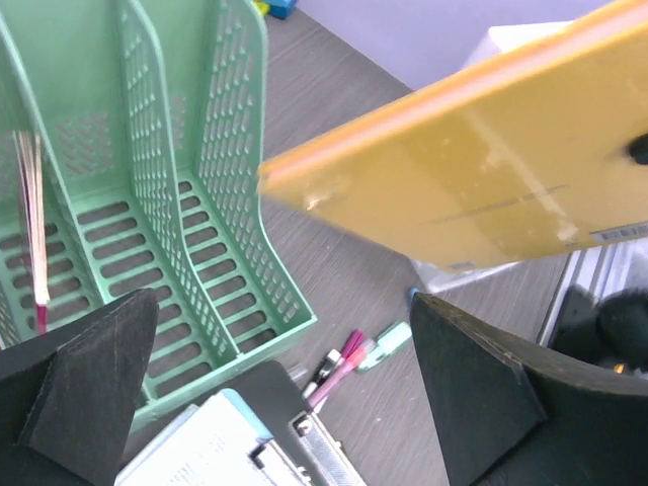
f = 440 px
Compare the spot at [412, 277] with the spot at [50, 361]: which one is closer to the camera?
The spot at [50, 361]
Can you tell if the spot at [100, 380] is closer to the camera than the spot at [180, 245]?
Yes
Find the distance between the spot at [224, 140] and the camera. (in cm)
43.8 cm
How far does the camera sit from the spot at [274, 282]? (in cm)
46.2 cm
